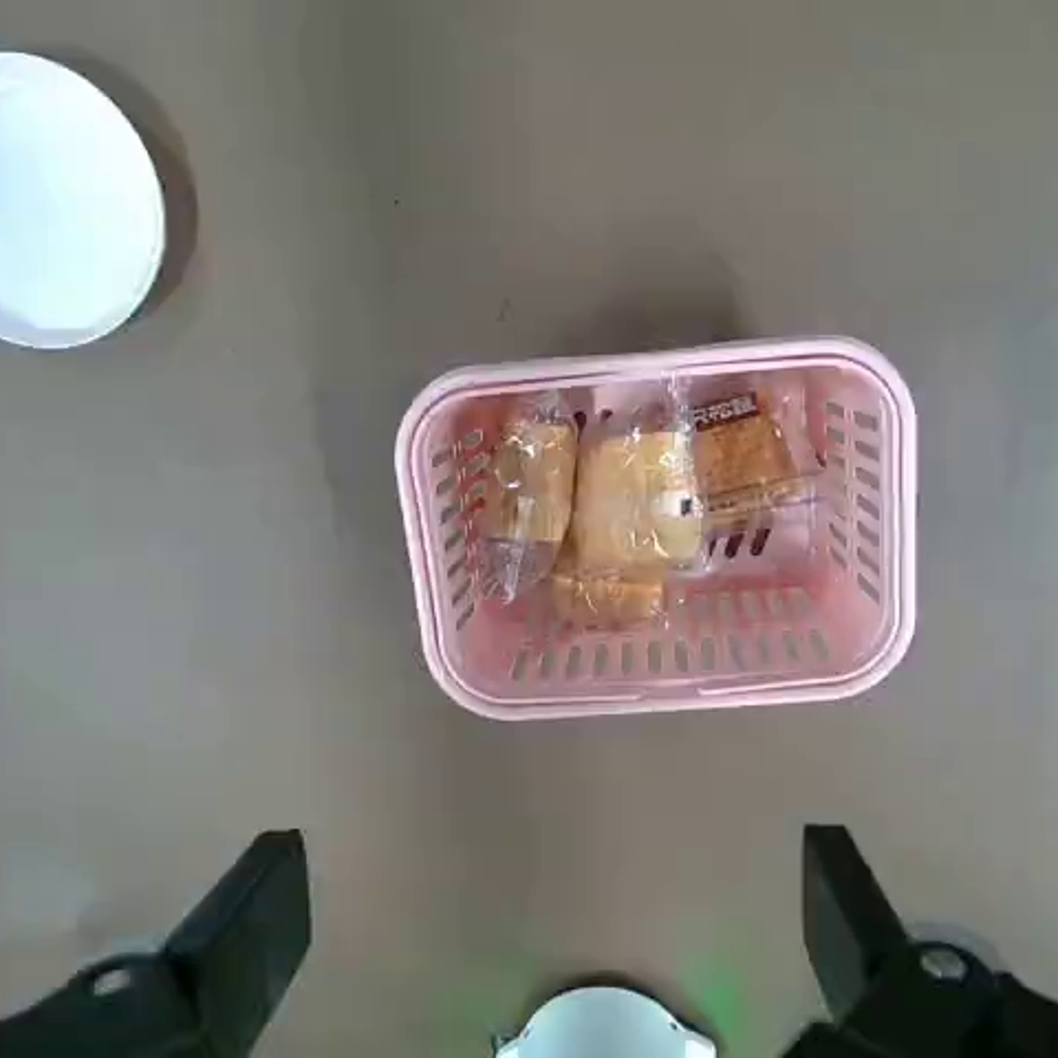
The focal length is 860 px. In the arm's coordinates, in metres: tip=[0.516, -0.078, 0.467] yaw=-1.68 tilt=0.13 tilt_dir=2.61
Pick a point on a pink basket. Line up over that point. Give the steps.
Pink basket: at (799, 616)
Spot straight below the gripper: (629, 483)
Gap right in the image ~ 0.110 m
Gap up in the image ~ -0.096 m
Image right, in the arm's axes = (cos(yaw), sin(yaw)) = (cos(-1.68), sin(-1.68)) = (-0.109, -0.994)
Image up, in the arm's axes = (-sin(yaw), cos(yaw)) = (0.994, -0.109)
Move = gap right * image right + gap up * image up = 0.110 * (-0.109, -0.994) + (-0.096) * (0.994, -0.109) = (-0.107, -0.099) m
Target = tip + move = (0.516, -0.078) + (-0.107, -0.099) = (0.409, -0.177) m
Distance to move = sqrt((-0.107)**2 + (-0.099)**2) = 0.146 m
Lined up already (within 0.02 m)? 0.146 >= 0.02, so no
